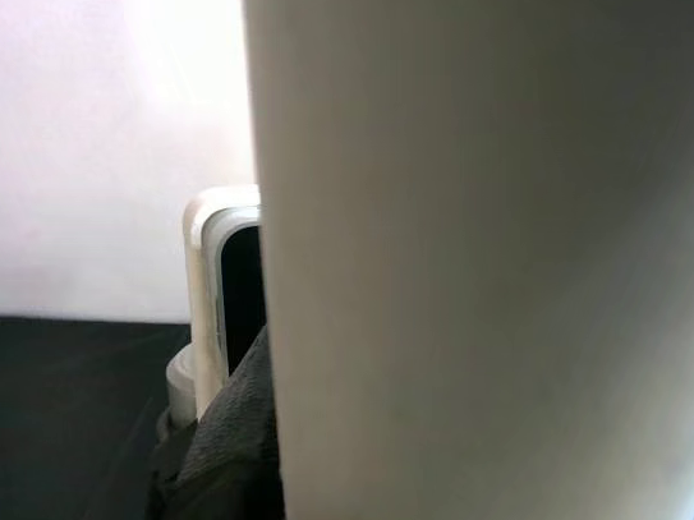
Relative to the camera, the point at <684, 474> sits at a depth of 0.059 meters.
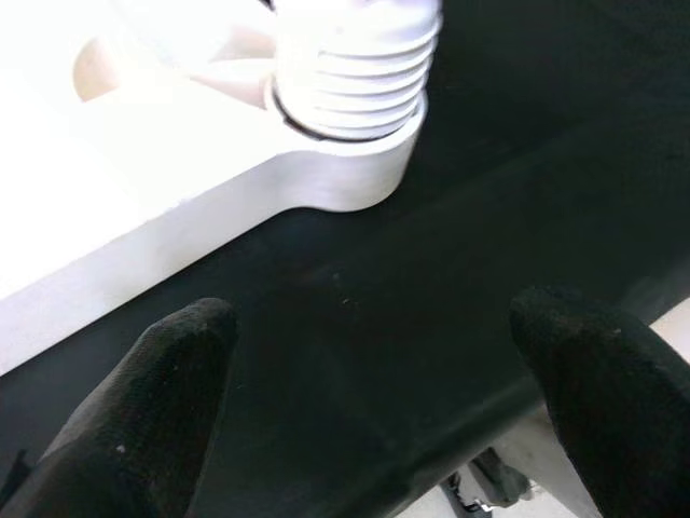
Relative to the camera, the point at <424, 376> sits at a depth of 0.186 meters.
